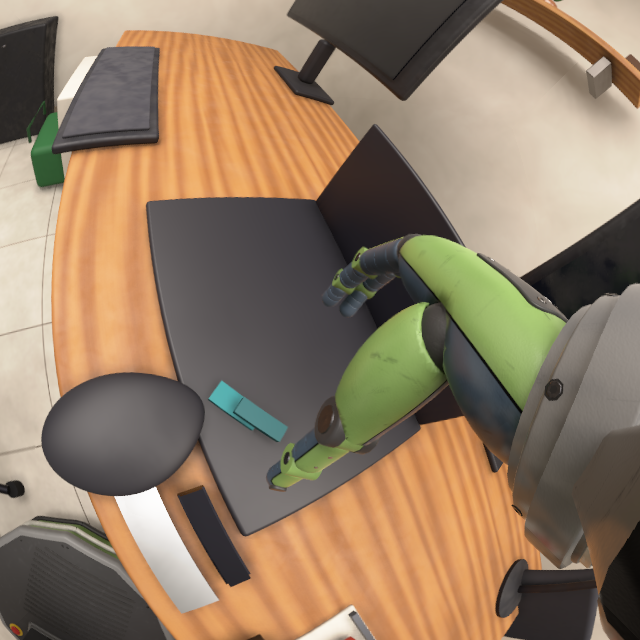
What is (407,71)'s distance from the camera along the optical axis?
51.2cm

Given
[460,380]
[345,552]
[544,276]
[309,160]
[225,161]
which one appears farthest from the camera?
[309,160]

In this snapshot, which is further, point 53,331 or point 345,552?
point 345,552

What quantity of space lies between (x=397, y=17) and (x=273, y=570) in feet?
3.934

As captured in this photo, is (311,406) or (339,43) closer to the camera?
(311,406)

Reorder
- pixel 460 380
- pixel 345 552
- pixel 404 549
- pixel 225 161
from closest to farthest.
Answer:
pixel 460 380, pixel 345 552, pixel 404 549, pixel 225 161

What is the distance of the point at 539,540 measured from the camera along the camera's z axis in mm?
30

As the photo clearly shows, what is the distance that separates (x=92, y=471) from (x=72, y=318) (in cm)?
18.0

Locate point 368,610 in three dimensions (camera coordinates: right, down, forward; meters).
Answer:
(0.072, 0.429, 0.258)

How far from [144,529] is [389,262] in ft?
1.101

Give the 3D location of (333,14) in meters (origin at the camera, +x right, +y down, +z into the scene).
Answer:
(0.049, -1.101, 0.595)

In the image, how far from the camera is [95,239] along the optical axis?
11.74 inches

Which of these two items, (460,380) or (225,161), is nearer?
(460,380)

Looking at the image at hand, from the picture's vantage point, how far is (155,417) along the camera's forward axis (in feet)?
0.785

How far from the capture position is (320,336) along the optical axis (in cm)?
40.1

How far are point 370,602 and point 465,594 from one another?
273 mm

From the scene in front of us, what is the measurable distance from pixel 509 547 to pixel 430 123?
180.1 centimetres

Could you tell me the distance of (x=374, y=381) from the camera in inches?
3.36

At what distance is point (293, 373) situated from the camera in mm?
357

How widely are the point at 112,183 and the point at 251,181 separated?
0.258 meters

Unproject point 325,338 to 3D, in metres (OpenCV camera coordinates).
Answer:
(0.008, 0.026, 0.404)

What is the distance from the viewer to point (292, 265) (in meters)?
0.429

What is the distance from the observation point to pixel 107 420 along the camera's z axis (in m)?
0.211
